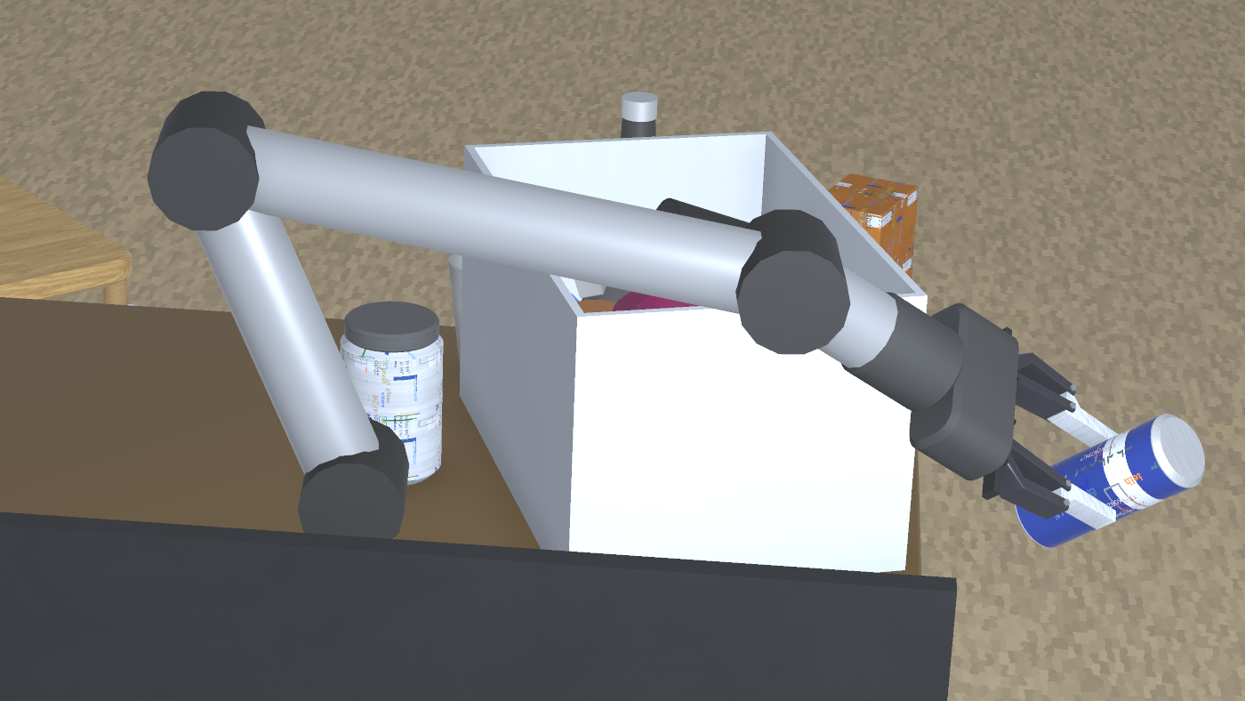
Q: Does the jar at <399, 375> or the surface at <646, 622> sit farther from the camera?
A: The more distant is the jar at <399, 375>.
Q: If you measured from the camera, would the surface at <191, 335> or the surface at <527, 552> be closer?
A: The surface at <527, 552> is the nearer one.
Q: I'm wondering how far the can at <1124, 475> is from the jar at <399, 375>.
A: 1.9 ft
